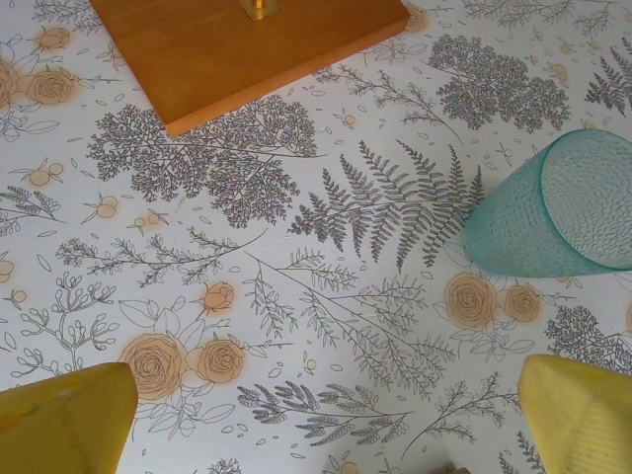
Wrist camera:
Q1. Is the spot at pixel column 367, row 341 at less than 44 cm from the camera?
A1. Yes.

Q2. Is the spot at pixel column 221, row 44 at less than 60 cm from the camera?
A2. Yes.

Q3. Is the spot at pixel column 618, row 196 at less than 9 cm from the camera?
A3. No.

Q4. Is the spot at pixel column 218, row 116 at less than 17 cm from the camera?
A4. No.

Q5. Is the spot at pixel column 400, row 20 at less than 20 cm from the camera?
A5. No.

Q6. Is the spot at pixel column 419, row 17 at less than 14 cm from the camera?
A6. No.

